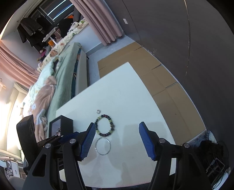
1. The black box at (x=64, y=124) is less than 500 millimeters from camera, true? (yes/no)
Yes.
2. The point at (x=144, y=117) is less than 94 millimeters from camera, true? (yes/no)
No.
3. The point at (x=135, y=76) is less than 350 millimeters from camera, true? (yes/no)
Yes.
4. The point at (x=108, y=136) is less than 600 millimeters from camera, true? (yes/no)
Yes.
